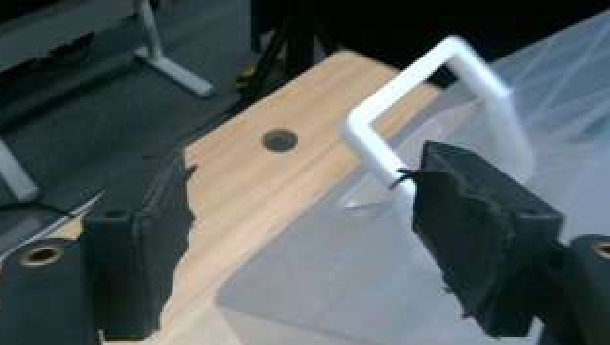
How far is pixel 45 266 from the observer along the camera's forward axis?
66 mm

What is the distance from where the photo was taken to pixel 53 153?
1.519m

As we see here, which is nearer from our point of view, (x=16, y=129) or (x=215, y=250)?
(x=215, y=250)

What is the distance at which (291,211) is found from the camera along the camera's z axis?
0.499m

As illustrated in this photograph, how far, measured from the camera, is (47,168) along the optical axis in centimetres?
146.0

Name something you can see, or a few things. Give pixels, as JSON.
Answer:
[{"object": "white carry handle", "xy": [418, 100]}]

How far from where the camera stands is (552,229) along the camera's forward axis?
7.9 cm

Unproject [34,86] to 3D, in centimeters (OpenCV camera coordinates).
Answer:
(-120.6, -38.3, 180.6)

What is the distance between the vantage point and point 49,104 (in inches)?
67.78

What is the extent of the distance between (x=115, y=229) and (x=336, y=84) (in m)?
0.634

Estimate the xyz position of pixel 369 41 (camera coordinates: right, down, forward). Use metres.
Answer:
(0.211, -0.433, 1.440)

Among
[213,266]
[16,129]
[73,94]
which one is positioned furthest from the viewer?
[73,94]

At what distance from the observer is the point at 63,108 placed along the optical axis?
1.703 metres

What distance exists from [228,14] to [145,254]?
7.828 feet

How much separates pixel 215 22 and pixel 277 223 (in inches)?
77.62

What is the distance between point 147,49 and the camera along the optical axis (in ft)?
6.154

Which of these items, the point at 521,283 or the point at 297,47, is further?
the point at 297,47

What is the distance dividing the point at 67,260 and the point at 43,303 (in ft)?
0.036
